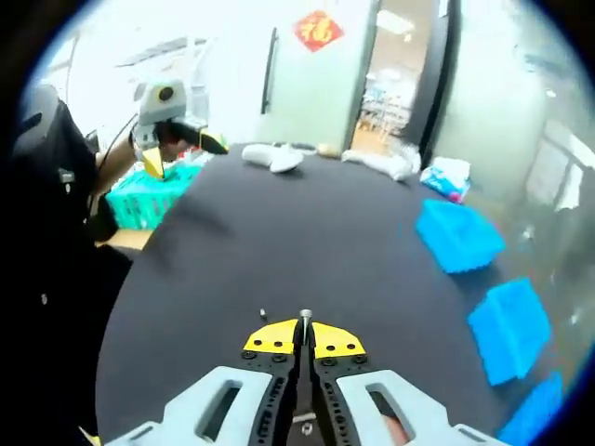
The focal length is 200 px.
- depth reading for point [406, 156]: 49.8 centimetres
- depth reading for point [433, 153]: 58.5 centimetres
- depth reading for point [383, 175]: 47.1 centimetres
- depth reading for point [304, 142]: 155.4 centimetres
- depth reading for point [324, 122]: 143.2 centimetres
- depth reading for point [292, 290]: 18.6 centimetres
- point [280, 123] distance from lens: 145.5 centimetres
